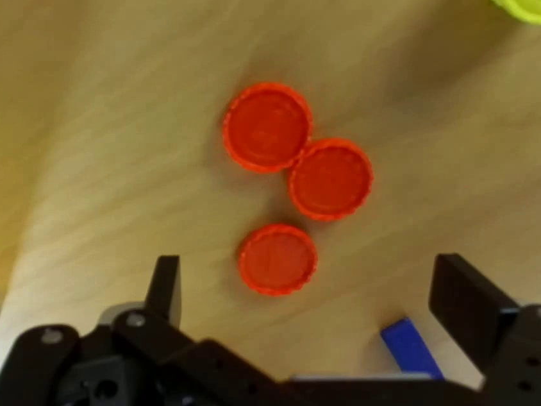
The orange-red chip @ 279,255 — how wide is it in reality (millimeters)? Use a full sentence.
Width-wise, the orange-red chip @ 279,255 comes in at 32 mm.
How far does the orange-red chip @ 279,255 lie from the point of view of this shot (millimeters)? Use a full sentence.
The orange-red chip @ 279,255 sits 189 mm from the camera.
